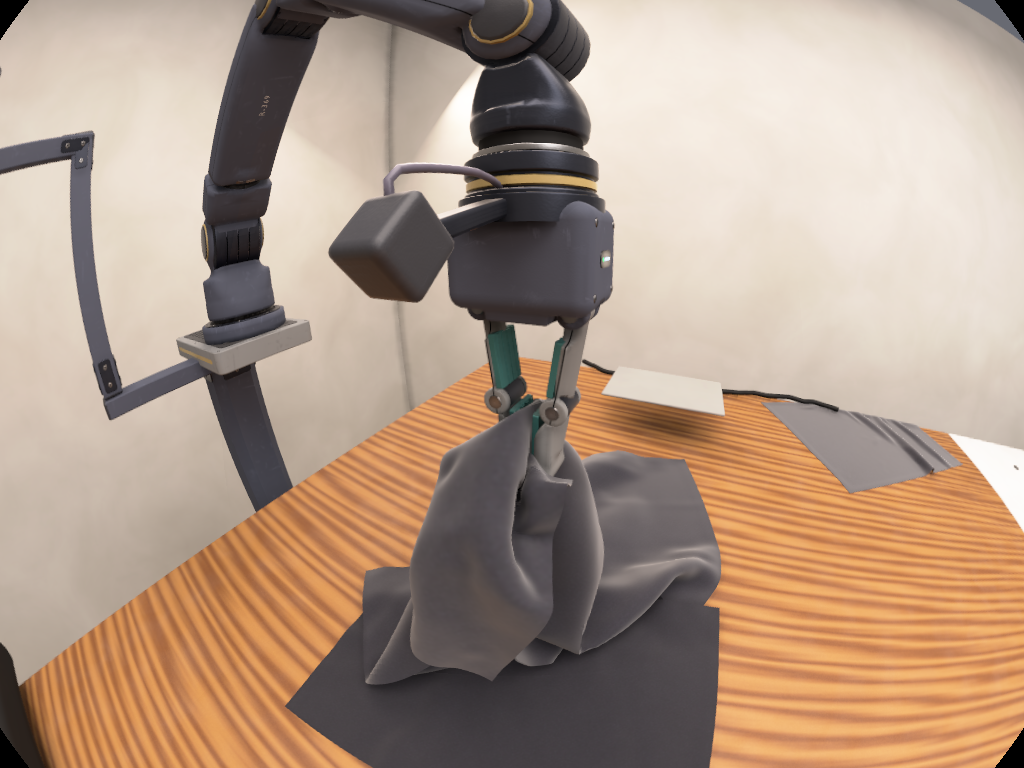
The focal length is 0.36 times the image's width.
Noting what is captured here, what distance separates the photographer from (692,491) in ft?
1.611

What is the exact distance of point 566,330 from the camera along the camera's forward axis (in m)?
0.175

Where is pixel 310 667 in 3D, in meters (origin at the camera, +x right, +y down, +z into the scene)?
(-0.195, 0.274, 0.248)

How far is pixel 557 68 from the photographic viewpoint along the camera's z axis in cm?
13.0

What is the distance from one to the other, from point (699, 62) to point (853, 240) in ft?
2.551

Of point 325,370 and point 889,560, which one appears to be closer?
point 889,560

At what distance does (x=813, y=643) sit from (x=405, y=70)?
2162 mm

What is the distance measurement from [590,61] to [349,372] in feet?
5.252

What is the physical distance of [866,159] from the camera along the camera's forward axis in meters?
0.649

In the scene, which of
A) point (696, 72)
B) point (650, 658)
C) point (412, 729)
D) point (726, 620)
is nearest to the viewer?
point (412, 729)

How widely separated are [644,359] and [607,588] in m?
1.091

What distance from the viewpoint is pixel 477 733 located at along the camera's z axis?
20.8 centimetres

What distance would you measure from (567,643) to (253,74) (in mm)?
598

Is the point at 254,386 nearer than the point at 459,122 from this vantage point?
Yes

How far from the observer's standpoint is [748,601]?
0.997ft

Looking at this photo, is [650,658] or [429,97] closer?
[650,658]

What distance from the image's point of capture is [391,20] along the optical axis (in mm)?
131

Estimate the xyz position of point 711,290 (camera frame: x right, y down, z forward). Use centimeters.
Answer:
(67.0, -31.4, 110.0)

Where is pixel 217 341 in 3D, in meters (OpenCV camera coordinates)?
(-0.389, -0.056, 0.381)

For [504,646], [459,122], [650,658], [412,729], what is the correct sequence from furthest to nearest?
[459,122] > [650,658] > [412,729] > [504,646]

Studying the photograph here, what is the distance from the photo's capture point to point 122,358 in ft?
2.154

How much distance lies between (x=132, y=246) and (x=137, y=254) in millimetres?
31

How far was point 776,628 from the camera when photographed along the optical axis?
0.262m
